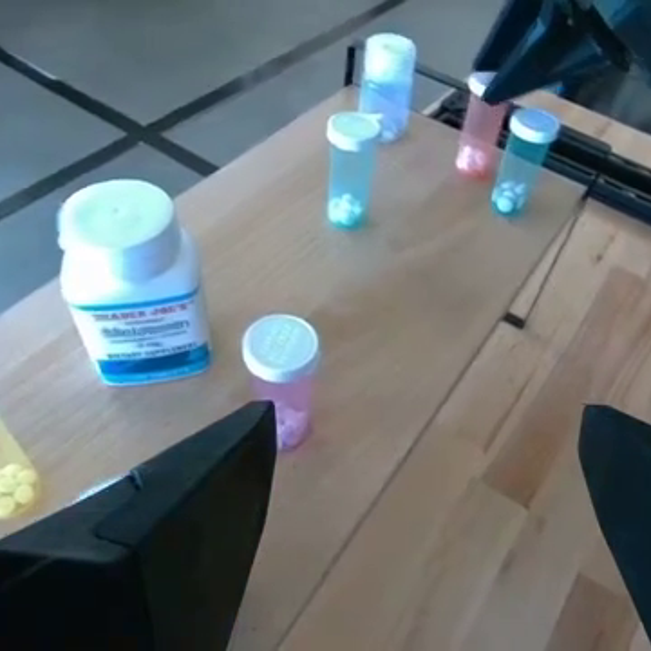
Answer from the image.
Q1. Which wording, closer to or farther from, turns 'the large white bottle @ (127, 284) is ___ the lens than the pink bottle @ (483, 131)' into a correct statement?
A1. Closer to

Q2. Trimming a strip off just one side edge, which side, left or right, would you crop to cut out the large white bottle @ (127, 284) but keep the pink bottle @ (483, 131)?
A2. Left

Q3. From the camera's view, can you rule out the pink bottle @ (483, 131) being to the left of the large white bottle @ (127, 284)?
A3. Yes

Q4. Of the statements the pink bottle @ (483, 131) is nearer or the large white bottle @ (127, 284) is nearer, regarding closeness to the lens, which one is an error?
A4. The pink bottle is nearer

